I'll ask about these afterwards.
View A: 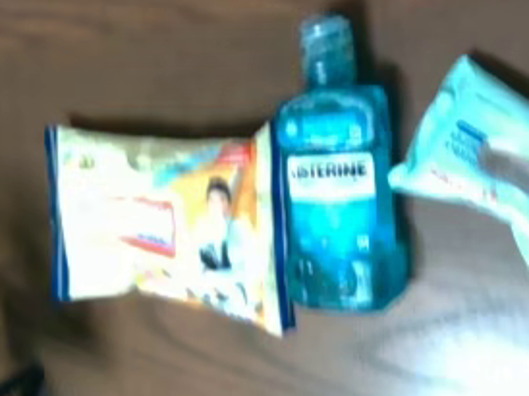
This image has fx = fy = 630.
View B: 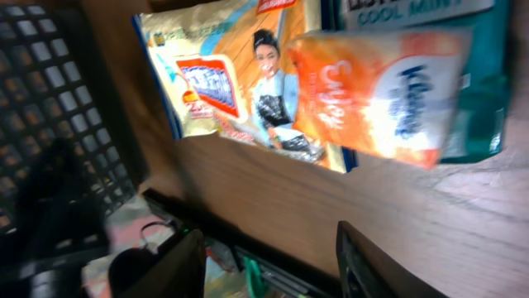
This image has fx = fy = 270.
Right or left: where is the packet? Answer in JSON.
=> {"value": "right"}
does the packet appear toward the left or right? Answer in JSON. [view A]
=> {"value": "right"}
